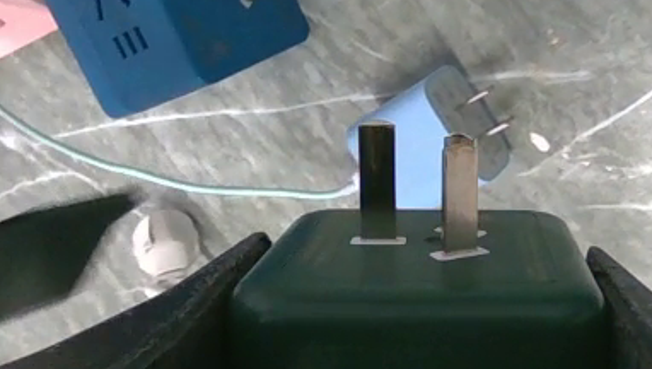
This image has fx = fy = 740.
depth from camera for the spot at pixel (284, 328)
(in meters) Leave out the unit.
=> 0.108
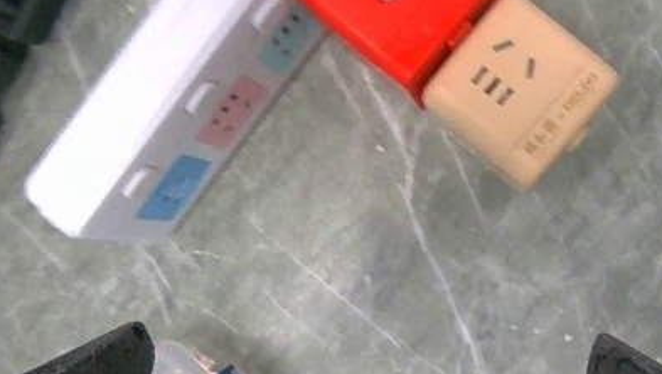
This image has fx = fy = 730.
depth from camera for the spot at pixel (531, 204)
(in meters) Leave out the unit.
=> 0.336
